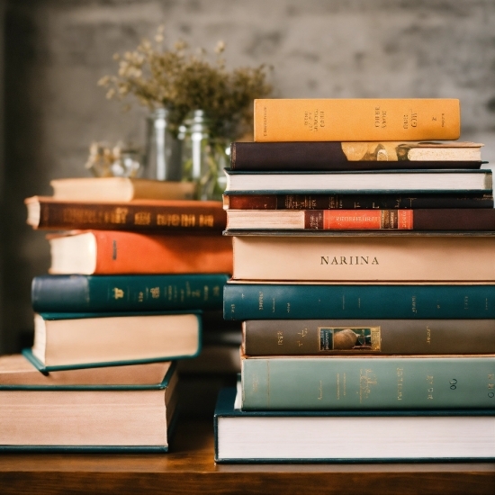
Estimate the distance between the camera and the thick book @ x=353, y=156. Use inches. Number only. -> 31.5
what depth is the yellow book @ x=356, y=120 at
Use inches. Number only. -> 32.0
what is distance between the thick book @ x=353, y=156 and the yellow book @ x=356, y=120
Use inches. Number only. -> 1.6
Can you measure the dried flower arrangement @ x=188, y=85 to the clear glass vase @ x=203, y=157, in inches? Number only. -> 3.5
